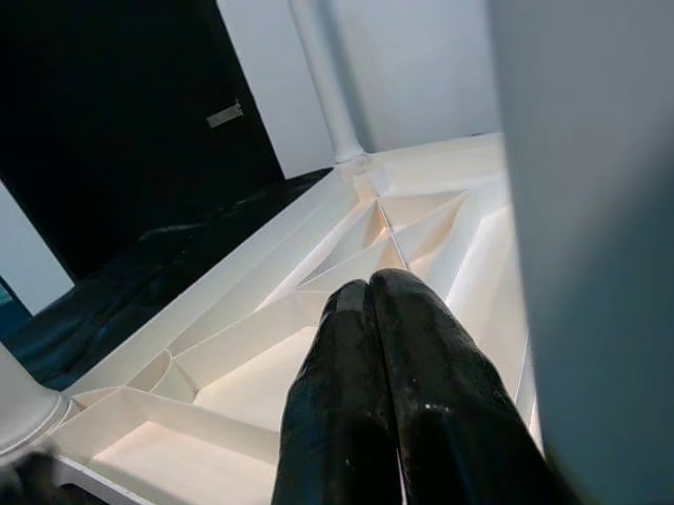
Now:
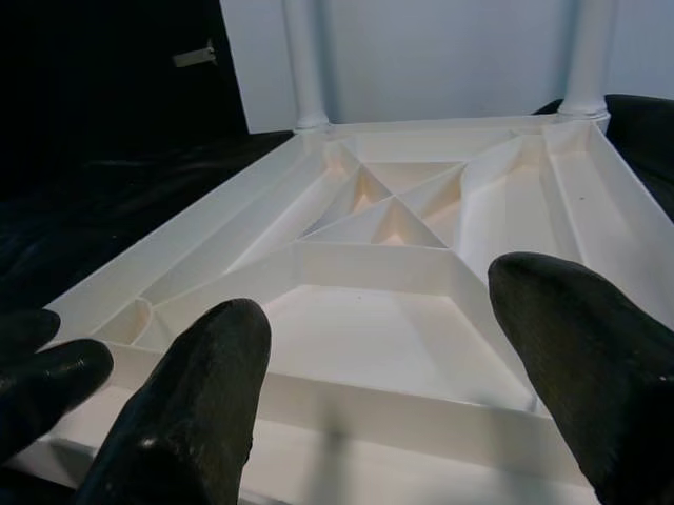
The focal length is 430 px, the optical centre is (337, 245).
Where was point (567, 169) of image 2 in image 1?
hidden
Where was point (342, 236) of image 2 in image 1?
hidden
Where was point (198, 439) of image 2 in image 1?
on the gripper
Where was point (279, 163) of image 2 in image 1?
[312, 213]
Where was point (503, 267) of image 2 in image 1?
on the gripper
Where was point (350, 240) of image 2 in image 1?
hidden
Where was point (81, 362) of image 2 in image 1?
moved
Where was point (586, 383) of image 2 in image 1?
on the gripper
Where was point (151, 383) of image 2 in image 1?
on the gripper
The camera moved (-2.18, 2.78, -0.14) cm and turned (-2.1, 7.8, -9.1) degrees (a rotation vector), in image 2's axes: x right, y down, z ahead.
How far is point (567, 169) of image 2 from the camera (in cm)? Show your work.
Match in image 1: hidden, so can't triangulate
Estimated depth ≈ 41.6 cm
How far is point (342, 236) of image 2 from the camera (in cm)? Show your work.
Match in image 1: hidden, so can't triangulate
Estimated depth ≈ 32.7 cm
